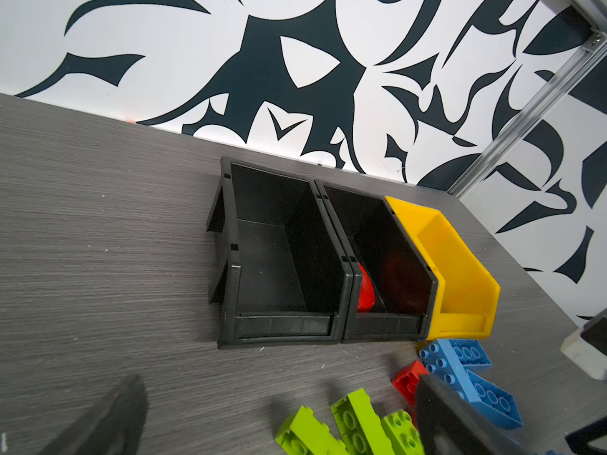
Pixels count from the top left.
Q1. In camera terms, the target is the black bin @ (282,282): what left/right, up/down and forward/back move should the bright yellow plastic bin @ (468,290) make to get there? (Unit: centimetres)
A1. 26.3cm to the left, then 1.9cm up, then 5.8cm back.

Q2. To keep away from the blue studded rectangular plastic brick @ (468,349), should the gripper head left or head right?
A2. Left.

